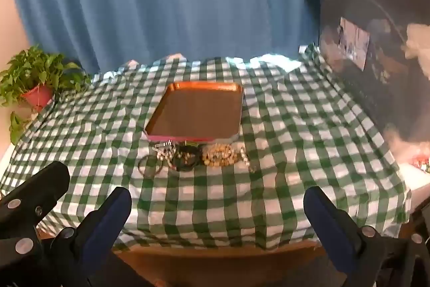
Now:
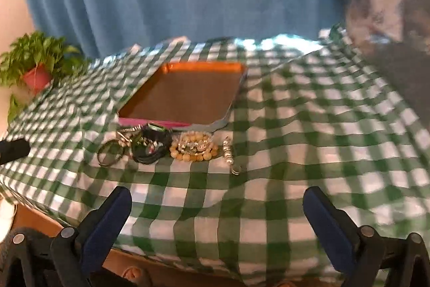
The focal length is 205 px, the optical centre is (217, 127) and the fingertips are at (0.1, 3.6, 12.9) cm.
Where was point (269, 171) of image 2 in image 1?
[276, 168]
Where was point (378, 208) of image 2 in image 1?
[346, 186]
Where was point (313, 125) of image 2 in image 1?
[299, 134]
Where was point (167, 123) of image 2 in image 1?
[194, 139]
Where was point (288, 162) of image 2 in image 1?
[286, 161]
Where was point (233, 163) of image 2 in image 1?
[250, 165]
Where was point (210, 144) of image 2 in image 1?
[231, 152]
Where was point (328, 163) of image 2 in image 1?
[311, 160]
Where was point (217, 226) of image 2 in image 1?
[250, 206]
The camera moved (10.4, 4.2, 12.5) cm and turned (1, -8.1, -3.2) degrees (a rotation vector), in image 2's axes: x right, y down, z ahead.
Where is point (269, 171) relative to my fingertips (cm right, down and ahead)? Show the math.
Same point in image 1: (276, 168)
Lens distortion: small
Corrected for the turn = (276, 168) rotated by (-1, 8.1, 3.2) degrees = (307, 178)
Disparity in x = 307 - 269 = 38 px
Pixels from centre = 307 - 217 = 90 px
Depth = (focal length * move right - pixels from centre * move ahead) / disparity = (205 * 10.4 - 90 * 12.5) / 38 = (2132 - 1125) / 38 = 1007 / 38 = 26.5 cm
Right of the camera ~ 7.1 cm
Down from the camera ~ 5.8 cm
Offset = (right, down, depth) - fingertips = (7.1, 5.8, 26.5) - (0.1, 3.6, 12.9) = (7.0, 2.2, 13.6) cm
Would the fingertips close on that exact spot? no
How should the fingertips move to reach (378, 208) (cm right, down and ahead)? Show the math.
Same point in image 1: (346, 186)
Lens distortion: too large to triangulate
Depth ~ 19.2 cm
Right of the camera ~ 21.3 cm
Down from the camera ~ 10.6 cm
Offset = (right, down, depth) - fingertips = (21.3, 10.6, 19.2) - (0.1, 3.6, 12.9) = (21.2, 7.0, 6.3) cm
Would the fingertips close on that exact spot? no
